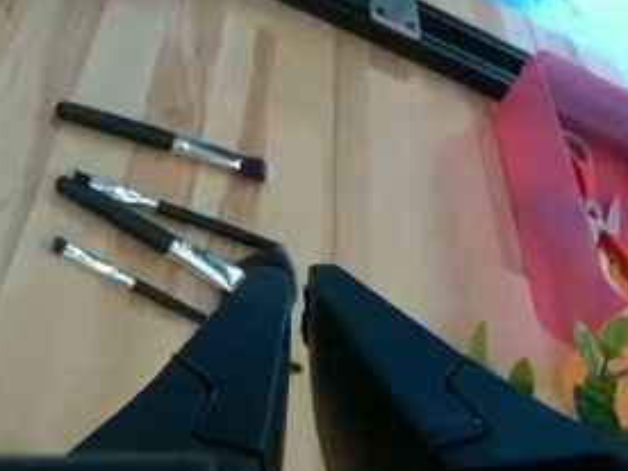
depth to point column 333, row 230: 495 mm
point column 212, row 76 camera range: 518 mm
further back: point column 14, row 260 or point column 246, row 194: Point column 246, row 194
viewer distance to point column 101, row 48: 475 mm
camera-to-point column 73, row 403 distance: 340 mm
